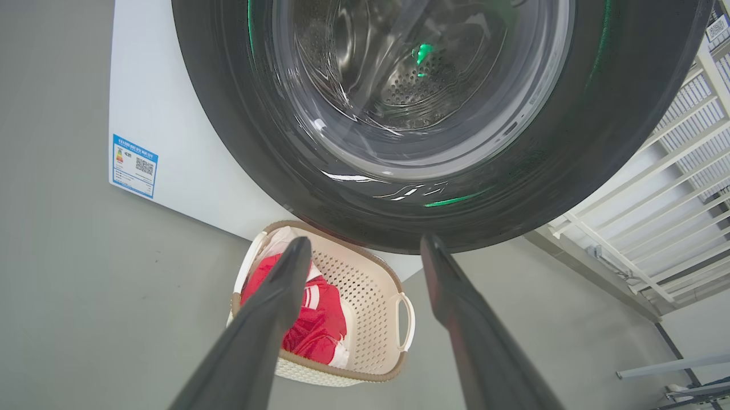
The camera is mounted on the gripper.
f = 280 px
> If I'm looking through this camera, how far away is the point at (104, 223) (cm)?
45.3 centimeters
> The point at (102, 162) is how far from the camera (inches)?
20.1 inches
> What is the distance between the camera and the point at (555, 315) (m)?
1.260 meters
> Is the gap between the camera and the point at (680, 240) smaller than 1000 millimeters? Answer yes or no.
no
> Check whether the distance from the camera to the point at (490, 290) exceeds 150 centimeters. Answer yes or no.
no
